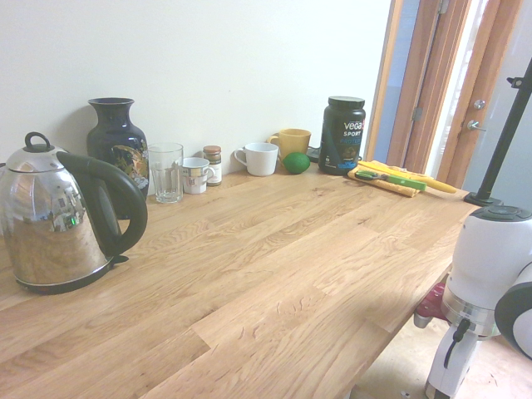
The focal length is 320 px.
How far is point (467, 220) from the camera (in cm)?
44.4
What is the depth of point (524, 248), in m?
0.401
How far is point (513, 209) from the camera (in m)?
0.428
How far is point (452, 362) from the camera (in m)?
0.432
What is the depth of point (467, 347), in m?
0.440
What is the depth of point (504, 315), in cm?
35.9
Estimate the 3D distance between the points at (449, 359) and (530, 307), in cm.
14.1
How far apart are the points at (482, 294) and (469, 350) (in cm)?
7.7
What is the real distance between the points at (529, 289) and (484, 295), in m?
0.102
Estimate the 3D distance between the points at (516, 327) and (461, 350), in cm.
11.5
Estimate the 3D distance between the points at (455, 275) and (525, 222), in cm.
11.6
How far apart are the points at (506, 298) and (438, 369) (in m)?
0.132
